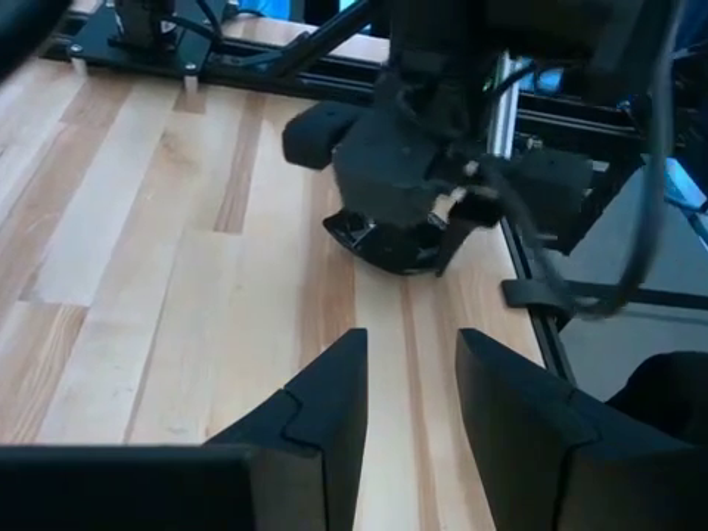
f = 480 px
What's the z-distance of pixel 25,248 from the camera? Roughly is fine. Reply in plain English. Answer: That's 0.34 m.
Please tell me the depth of pixel 230,322 as seen from the camera. Roughly is fine. Reply in plain English. Answer: Maybe 0.33 m.
Say the depth of pixel 428,456. Roughly is fine. Reply in plain English. Answer: It's roughly 0.29 m from the lens.
From where the camera is, is pixel 584,273 the more distant one compared to pixel 419,379? Return a boolean. Answer: True
Of pixel 397,77 and pixel 590,275, which sits deeper in the scene? Reply in plain English. Answer: I'd go with pixel 590,275.
I want to know how far pixel 397,77 is from pixel 25,248. Roughly is fine. Reply in plain English. Answer: roughly 0.28 m
